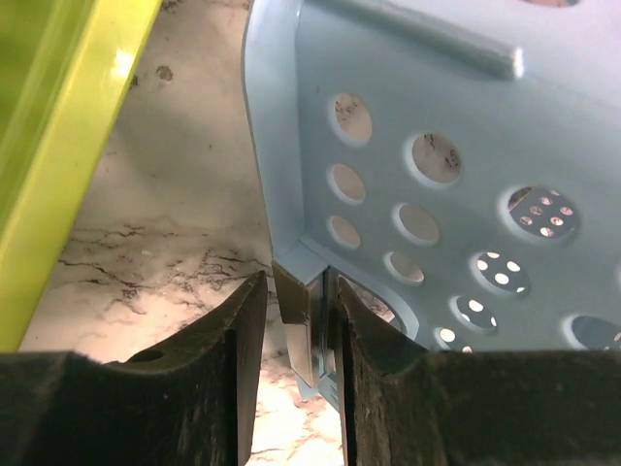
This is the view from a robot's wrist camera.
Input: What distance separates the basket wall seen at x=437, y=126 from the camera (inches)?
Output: 3.0 in
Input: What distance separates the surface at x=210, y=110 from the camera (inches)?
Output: 5.9 in
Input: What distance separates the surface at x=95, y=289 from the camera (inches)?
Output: 5.8 in
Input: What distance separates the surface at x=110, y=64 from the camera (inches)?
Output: 2.4 in
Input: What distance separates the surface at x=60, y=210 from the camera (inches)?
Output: 2.5 in
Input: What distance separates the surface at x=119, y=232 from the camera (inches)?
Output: 5.7 in
